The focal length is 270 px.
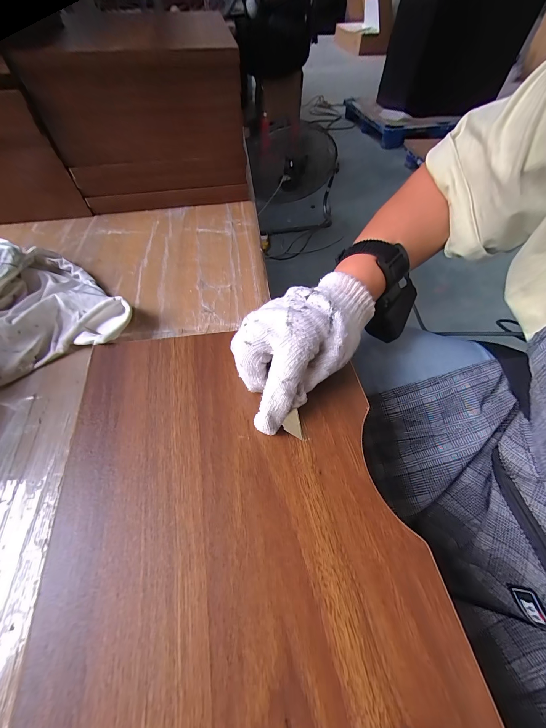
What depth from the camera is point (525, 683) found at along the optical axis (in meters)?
0.217

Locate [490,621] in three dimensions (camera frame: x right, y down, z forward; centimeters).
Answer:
(20.5, 24.4, 25.3)

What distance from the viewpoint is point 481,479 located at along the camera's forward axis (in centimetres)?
28.3

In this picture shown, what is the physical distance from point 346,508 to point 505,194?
0.856 feet

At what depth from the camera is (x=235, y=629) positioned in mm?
146

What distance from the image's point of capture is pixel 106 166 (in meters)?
0.379

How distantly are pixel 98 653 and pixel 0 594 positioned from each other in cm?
8.0

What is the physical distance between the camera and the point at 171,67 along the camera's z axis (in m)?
0.319

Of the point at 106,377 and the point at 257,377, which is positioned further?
the point at 106,377

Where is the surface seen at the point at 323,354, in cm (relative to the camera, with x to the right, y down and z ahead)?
(3.9, -0.7, 21.1)

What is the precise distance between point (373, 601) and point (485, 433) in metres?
0.208

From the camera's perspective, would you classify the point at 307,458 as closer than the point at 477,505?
Yes

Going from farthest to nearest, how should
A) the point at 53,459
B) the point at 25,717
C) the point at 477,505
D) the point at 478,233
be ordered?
the point at 477,505, the point at 478,233, the point at 53,459, the point at 25,717

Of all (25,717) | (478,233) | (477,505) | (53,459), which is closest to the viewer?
(25,717)

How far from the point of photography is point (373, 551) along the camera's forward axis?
170 millimetres

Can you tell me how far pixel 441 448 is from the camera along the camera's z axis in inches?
11.34

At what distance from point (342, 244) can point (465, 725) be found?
2155mm

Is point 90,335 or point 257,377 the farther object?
point 90,335

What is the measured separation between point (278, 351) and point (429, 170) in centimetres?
24.4

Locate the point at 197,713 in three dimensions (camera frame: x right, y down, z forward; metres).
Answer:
(-0.037, 0.171, 0.128)

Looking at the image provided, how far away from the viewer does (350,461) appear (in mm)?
201

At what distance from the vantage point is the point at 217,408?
0.724ft

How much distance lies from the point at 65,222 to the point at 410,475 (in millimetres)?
582
